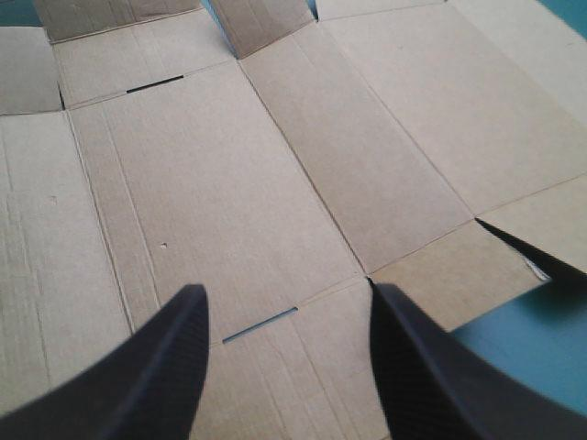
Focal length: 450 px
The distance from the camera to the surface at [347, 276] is 35.5cm.
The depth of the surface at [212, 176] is 40.8cm.
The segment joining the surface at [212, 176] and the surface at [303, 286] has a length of 13.2cm.
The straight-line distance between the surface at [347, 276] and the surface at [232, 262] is 9.1cm.
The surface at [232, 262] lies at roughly 36.1cm from the camera.
